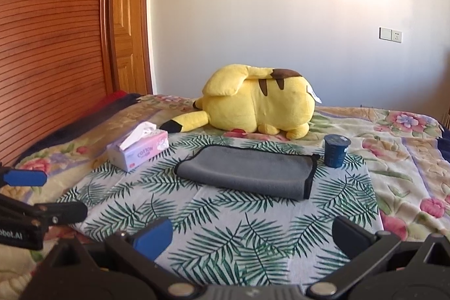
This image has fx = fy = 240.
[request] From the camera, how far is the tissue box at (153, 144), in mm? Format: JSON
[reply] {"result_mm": 596}
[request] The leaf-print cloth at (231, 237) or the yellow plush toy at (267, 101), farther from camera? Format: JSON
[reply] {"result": "yellow plush toy"}
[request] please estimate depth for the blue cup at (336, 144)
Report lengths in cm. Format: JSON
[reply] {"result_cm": 54.5}
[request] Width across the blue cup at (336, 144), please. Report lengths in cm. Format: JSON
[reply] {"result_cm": 5.3}
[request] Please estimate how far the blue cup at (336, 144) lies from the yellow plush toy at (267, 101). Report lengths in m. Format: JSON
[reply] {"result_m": 0.303}
